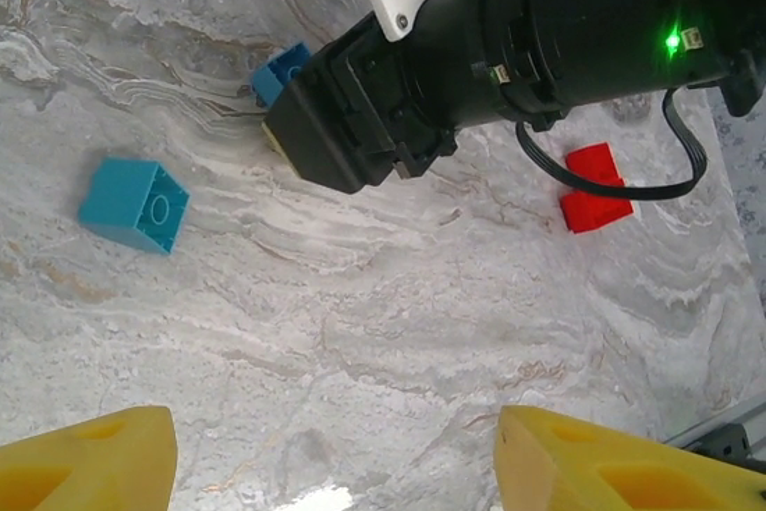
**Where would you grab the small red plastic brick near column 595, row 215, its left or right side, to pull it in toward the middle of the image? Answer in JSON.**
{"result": "left"}

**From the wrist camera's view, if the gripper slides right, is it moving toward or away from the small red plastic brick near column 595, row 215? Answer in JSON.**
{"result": "toward"}

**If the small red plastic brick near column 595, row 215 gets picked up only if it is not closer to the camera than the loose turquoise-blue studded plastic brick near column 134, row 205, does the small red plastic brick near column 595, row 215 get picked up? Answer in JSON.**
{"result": "yes"}

